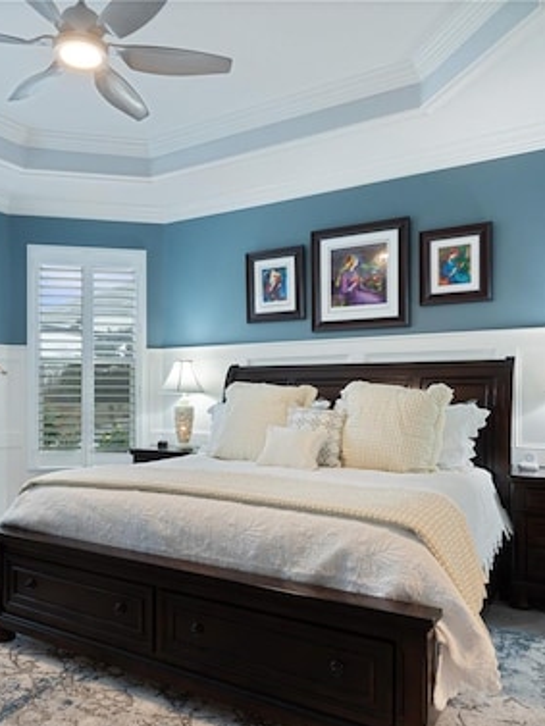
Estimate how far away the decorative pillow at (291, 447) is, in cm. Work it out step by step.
Edges: (263, 445), (321, 450)
Real size ≈ 33.8 cm
Size in the image = √((321 - 263)² + (450 - 445)²) = 58 px
Focal length ≈ 620 px
Distance from the camera = focal length · real size / size in the image = 620 · 33.8 / 58 = 361.3 cm
